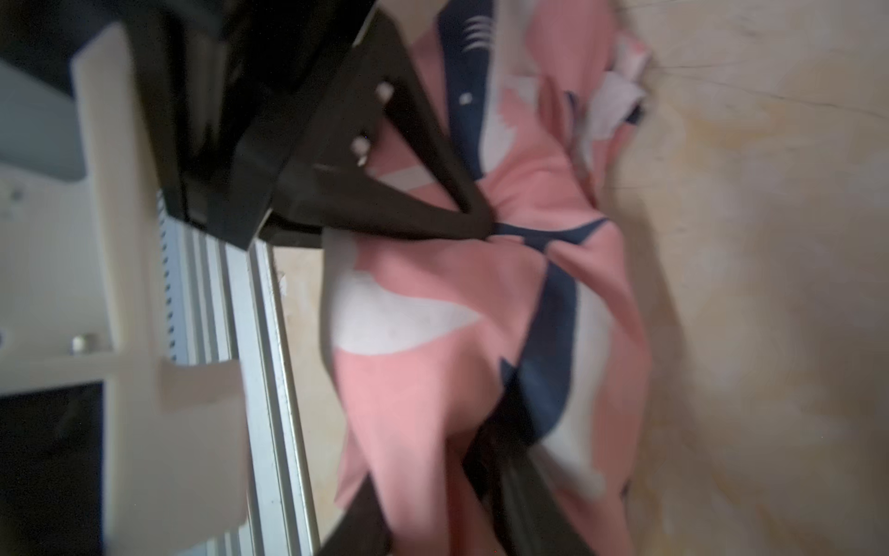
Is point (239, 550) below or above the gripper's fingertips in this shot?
below
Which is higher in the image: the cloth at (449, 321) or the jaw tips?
the cloth at (449, 321)
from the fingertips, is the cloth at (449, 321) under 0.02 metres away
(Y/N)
N
